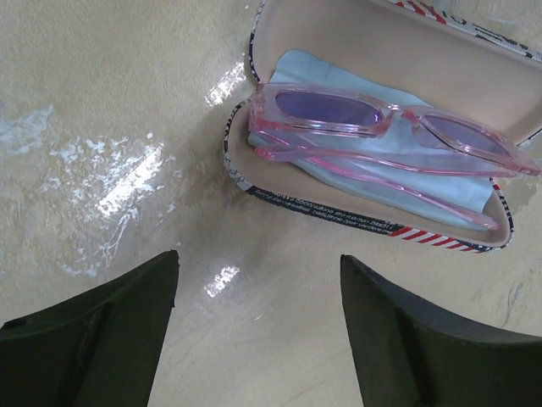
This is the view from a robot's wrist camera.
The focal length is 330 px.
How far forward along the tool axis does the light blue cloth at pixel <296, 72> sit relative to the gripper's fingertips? 3.5 inches
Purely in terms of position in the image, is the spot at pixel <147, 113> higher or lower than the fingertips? higher
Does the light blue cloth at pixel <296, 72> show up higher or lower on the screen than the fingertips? higher
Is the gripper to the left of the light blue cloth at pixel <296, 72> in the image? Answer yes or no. yes
